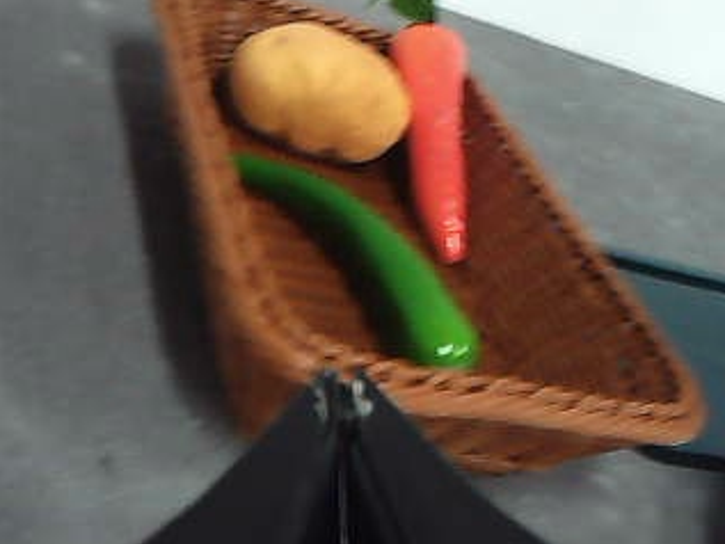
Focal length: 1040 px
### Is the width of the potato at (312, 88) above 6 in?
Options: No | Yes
No

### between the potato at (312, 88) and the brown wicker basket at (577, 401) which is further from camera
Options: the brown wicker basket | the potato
the potato

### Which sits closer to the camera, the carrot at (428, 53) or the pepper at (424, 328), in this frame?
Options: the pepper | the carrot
the pepper

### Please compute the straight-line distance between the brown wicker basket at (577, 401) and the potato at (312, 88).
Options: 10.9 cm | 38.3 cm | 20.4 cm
20.4 cm

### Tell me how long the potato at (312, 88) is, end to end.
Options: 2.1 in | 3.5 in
3.5 in

